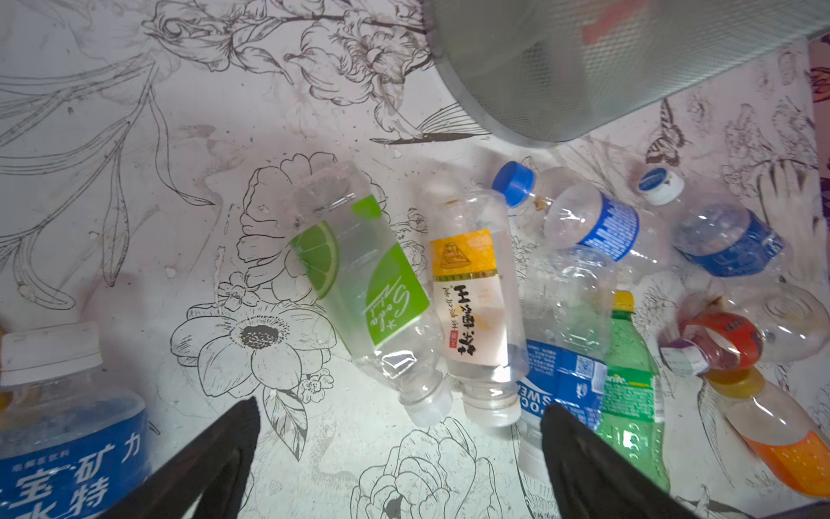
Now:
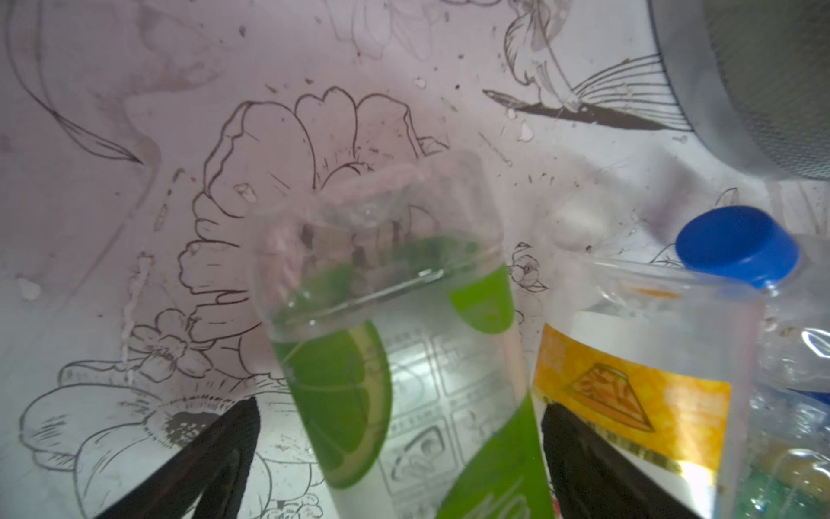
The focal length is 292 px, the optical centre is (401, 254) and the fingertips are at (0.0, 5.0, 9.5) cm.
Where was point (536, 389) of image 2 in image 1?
[432, 276]
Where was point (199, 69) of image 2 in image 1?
[235, 159]
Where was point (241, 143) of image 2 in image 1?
[258, 187]
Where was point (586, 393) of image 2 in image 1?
[446, 262]
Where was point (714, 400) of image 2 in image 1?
[484, 237]
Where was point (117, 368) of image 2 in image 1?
[213, 306]
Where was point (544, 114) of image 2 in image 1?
[404, 143]
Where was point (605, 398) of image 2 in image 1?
[452, 259]
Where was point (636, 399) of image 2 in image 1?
[461, 252]
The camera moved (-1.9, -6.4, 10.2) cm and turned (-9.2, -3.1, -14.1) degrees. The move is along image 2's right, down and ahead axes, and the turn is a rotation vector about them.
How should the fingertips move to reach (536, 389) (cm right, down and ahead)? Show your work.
In image 1: (432, 276)
Lens distortion: small
With the camera's turn undone = (432, 276) rotated by (9.2, 3.1, 14.1) degrees = (447, 238)
Disparity in y = 238 - 389 = -151 px
Pixels from centre = 238 - 254 = -16 px
Depth = (focal length * move down - pixels from centre * move ahead) / disparity = (292 * (-6.4) - (-16) * 10.2) / (-151) = (-1868.8 - (-163.2)) / (-151) = -1705.6 / (-151) = 11.3 cm
Right of the camera: about 5.3 cm
Down from the camera: about 4.9 cm
From the fingertips = (right, down, depth) - fingertips = (5.3, 4.9, 11.3) - (0.0, 5.0, 9.5) = (5.3, -0.1, 1.8) cm
Between the fingers? no
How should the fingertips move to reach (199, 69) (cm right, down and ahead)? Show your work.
In image 1: (235, 159)
Lens distortion: small
With the camera's turn undone = (235, 159) rotated by (9.2, 3.1, 14.1) degrees = (278, 69)
Disparity in x = 278 - 199 = 79 px
Pixels from centre = 278 - 401 = -123 px
Depth = (focal length * move right - pixels from centre * move ahead) / disparity = (292 * (-1.9) - (-123) * 10.2) / 79 = (-554.8 - (-1254.6)) / 79 = 699.8 / 79 = 8.9 cm
Right of the camera: about -6.2 cm
Down from the camera: about -5.3 cm
From the fingertips = (right, down, depth) - fingertips = (-6.2, -5.3, 8.9) - (0.0, 5.0, 9.5) = (-6.2, -10.3, -0.6) cm
Between the fingers? no
